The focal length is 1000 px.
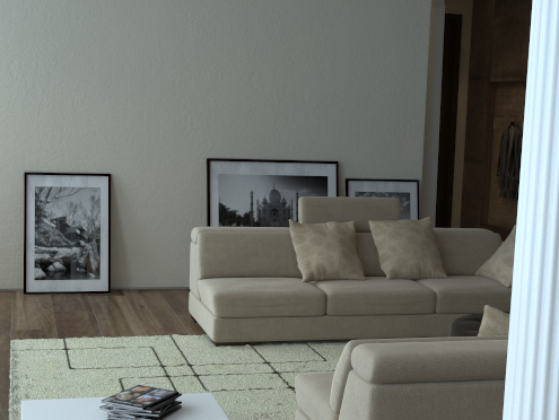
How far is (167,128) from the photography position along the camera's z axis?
8513 mm

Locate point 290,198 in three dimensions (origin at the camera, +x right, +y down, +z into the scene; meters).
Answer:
(0.10, -0.10, 8.77)

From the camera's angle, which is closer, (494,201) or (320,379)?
(320,379)

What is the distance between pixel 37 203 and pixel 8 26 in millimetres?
1445

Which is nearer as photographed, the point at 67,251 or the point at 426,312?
the point at 426,312

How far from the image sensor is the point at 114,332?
6.94 m

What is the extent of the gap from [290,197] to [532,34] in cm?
713

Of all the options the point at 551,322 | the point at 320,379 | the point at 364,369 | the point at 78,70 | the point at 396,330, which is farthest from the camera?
the point at 78,70

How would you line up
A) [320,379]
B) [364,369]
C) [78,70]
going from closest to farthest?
1. [364,369]
2. [320,379]
3. [78,70]

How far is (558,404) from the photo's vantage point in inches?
64.4

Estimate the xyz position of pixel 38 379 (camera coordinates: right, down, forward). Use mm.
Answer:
(-1347, 953, 5622)

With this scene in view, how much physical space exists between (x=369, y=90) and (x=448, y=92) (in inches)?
145

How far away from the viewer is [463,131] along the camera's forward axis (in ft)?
40.6

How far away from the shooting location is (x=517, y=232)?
1690mm

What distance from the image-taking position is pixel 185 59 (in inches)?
334

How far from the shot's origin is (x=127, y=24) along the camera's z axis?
8.34 m

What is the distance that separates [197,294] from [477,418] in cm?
363

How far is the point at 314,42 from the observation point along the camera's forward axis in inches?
345

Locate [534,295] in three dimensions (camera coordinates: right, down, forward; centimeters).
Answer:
(42, 14, 165)

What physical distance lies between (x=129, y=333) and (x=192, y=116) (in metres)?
2.34

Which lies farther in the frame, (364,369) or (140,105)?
(140,105)

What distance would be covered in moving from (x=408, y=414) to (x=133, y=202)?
519cm

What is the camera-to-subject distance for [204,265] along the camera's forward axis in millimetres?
7005
